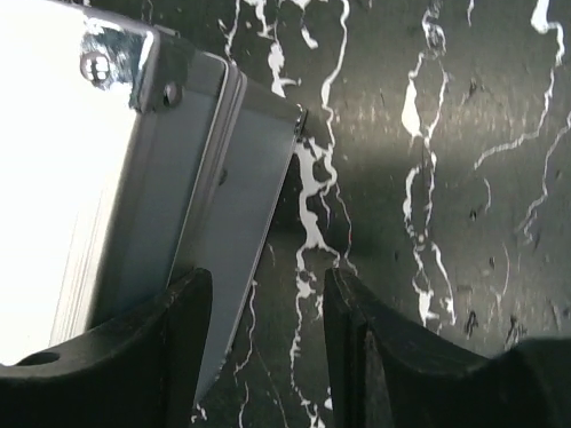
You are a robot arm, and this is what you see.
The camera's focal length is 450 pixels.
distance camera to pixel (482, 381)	4.3 cm
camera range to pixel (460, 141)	22.2 cm
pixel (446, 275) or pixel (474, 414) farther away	pixel (446, 275)
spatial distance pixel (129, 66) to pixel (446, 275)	19.4 cm
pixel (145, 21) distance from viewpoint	24.9 cm
